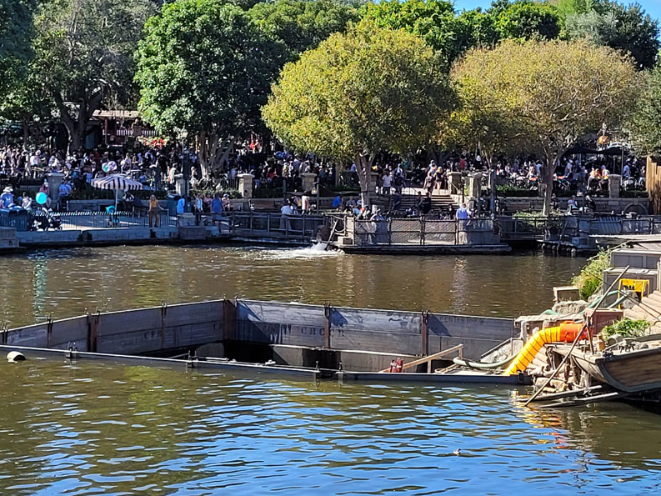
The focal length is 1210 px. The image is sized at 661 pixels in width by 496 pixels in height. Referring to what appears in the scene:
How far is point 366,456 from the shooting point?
818 inches

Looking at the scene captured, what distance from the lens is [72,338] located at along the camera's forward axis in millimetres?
30206

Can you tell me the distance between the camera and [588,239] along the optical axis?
5474cm

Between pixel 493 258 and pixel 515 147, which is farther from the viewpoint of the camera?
pixel 515 147

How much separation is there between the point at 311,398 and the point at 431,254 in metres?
28.9

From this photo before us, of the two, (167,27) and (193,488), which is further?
(167,27)

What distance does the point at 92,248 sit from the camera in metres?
52.7

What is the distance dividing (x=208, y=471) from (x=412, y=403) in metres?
5.99

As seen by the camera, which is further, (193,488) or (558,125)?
(558,125)

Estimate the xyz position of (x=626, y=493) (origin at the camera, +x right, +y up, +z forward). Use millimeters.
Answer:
(4685, -3893, 19087)

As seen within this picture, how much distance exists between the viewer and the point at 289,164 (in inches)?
2776

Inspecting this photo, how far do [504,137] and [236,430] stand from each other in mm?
41608

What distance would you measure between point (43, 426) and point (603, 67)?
44434 millimetres

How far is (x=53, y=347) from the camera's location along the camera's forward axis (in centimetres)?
2955

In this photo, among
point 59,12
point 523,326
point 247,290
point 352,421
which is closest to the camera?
point 352,421

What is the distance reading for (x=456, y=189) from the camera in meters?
62.2

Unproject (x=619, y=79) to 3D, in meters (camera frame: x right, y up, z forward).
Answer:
(14.55, 8.47, 60.92)

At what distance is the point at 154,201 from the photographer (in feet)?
185

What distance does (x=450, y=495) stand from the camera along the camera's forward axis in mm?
18679

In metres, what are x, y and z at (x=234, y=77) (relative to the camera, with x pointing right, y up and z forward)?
(-5.27, 9.34, 66.65)

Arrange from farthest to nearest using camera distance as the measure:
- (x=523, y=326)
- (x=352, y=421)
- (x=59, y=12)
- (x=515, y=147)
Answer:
1. (x=59, y=12)
2. (x=515, y=147)
3. (x=523, y=326)
4. (x=352, y=421)

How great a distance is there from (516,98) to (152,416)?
40399mm

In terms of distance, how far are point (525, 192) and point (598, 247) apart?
45.4 feet
